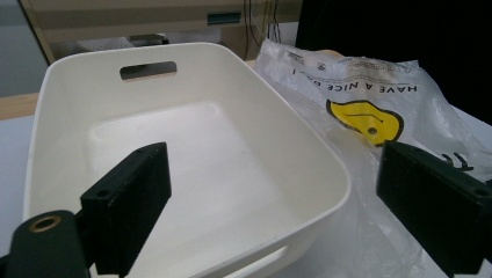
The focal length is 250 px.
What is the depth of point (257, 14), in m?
1.58
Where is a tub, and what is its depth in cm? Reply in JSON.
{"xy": [192, 59], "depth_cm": 33.9}
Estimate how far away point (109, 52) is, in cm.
29.2
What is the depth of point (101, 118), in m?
0.33
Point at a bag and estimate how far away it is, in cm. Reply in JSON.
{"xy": [373, 87], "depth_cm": 39.8}
